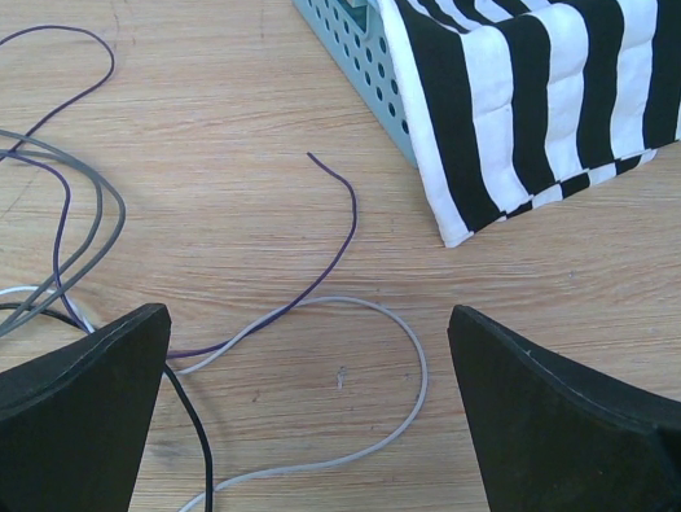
<question>To grab the light-blue basket near (354, 22), do I steer left or right?</question>
<answer>right</answer>
<question>Tell me whether the jaws would still fall short of the light-blue basket near (354, 22) once pushed 150 mm along their axis.</question>
<answer>yep</answer>
